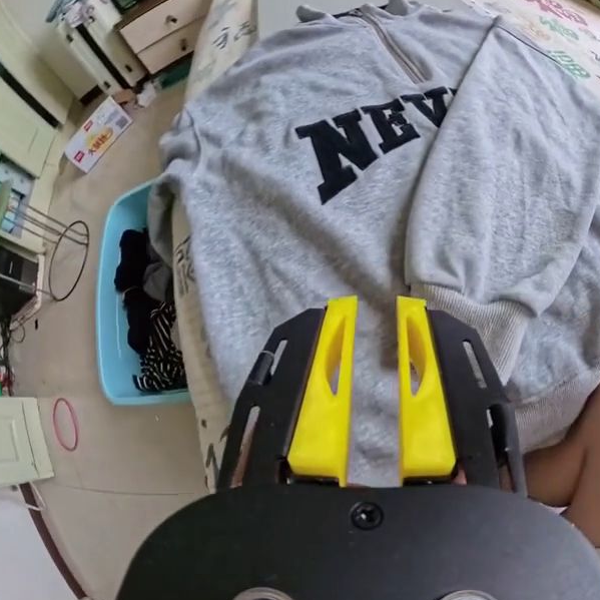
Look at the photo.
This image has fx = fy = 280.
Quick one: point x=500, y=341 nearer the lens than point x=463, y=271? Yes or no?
Yes
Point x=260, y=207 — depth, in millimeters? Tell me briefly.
Point x=260, y=207 appears at a camera distance of 309 millimetres.
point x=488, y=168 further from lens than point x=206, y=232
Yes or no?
No
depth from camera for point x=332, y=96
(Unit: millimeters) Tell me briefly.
Point x=332, y=96 lies at roughly 318 millimetres from the camera.
